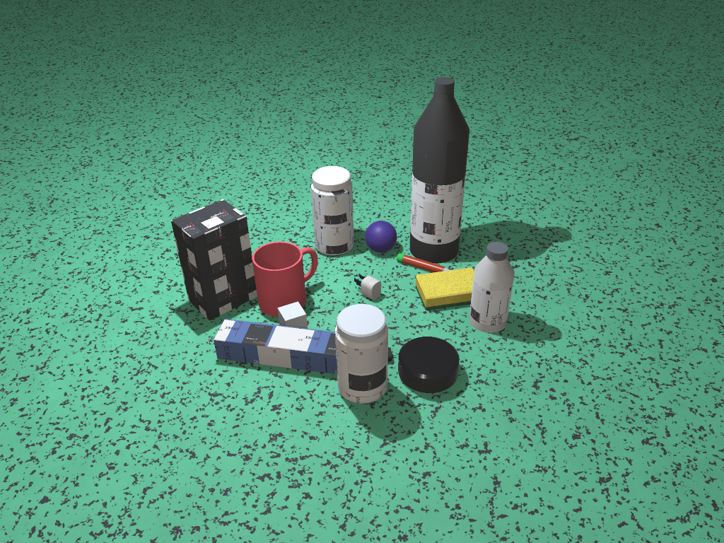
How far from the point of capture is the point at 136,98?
5.792 ft

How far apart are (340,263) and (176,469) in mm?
468

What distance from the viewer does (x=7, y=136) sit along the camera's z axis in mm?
1590

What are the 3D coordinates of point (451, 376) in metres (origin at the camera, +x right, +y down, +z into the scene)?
(0.122, 0.144, 0.911)

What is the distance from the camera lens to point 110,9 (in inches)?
95.78

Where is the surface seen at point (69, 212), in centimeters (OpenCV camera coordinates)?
(-57.6, -11.6, 131.2)

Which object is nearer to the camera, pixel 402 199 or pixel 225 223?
pixel 225 223

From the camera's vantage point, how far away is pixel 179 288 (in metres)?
1.114

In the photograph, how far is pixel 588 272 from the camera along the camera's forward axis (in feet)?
3.719

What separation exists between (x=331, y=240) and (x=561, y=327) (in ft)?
1.341

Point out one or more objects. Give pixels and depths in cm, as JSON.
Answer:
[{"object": "box", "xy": [276, 346], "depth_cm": 94.3}, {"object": "mug", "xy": [282, 281], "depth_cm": 101.1}]

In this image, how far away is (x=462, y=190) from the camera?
1096 millimetres

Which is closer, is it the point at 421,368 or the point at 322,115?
the point at 421,368

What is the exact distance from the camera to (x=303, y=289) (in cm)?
105.7

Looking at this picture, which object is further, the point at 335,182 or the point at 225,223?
the point at 335,182

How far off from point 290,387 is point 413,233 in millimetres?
368

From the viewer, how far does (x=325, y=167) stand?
1.136 metres

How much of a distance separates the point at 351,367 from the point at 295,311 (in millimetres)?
184
